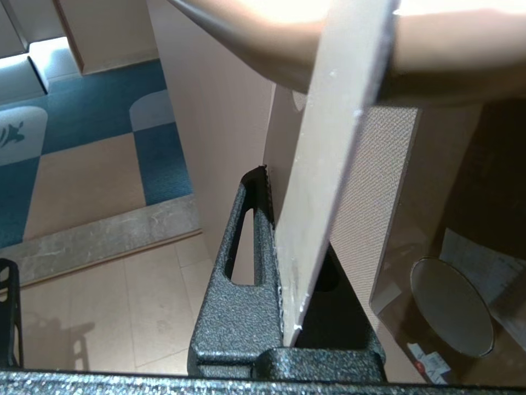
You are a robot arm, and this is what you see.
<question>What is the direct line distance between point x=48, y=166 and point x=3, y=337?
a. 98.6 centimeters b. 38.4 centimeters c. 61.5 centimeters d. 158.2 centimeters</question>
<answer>d</answer>
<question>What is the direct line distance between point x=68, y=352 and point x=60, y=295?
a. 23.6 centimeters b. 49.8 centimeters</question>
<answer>a</answer>
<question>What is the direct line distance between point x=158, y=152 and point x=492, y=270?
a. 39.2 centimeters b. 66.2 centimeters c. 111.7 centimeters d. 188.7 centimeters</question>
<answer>d</answer>
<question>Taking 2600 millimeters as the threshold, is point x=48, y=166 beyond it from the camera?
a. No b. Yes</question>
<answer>a</answer>
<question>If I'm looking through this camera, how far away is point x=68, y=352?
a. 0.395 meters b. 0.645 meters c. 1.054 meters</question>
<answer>c</answer>
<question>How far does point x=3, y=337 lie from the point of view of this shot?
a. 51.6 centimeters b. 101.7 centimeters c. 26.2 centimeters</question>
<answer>a</answer>
